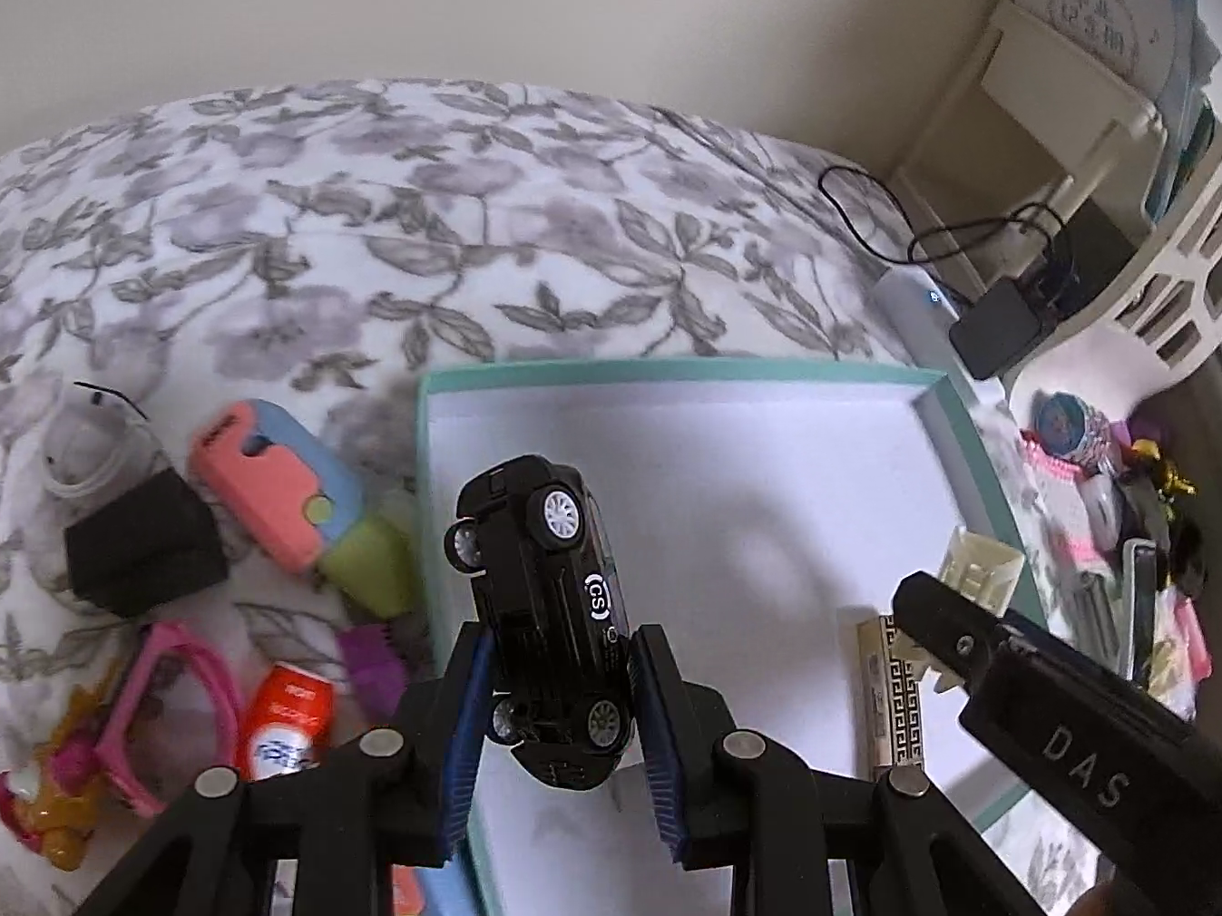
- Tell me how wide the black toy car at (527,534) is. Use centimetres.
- approx. 2.7 cm
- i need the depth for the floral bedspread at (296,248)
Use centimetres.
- approx. 24.3 cm
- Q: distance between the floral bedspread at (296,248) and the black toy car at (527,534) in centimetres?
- approx. 22.7 cm
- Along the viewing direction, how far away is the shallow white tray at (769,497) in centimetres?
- approx. 22.9 cm
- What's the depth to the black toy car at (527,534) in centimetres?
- approx. 10.9 cm
